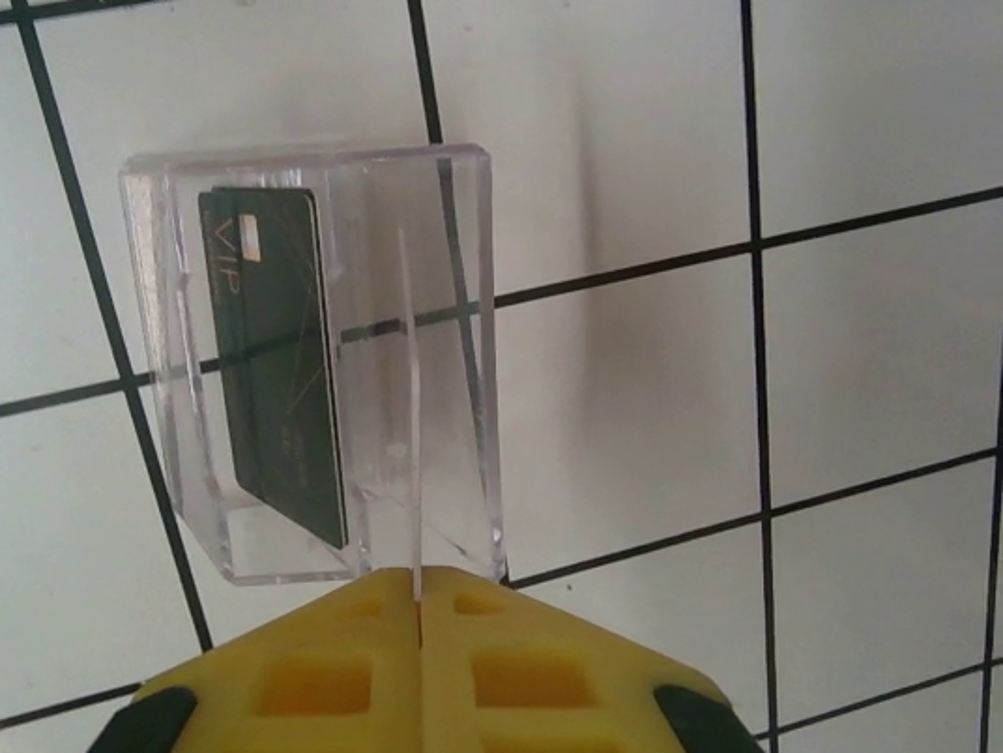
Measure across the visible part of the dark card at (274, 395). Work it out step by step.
Actual size: about 8.6 cm
Edge pixels: (256, 188), (285, 516)
Size in pixels = sqrt((285 - 256)^2 + (516 - 188)^2) = 329 px
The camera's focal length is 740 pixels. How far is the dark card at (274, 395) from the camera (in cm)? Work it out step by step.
Depth = focal length * actual size / size in pixels = 740 * 8.6 / 329 = 19.3 cm
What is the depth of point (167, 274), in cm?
20.5
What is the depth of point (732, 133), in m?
0.228
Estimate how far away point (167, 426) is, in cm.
21.6
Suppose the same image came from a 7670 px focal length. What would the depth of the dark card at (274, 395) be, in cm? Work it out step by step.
Depth = focal length * actual size / size in pixels = 7670 * 8.6 / 329 = 200.5 cm
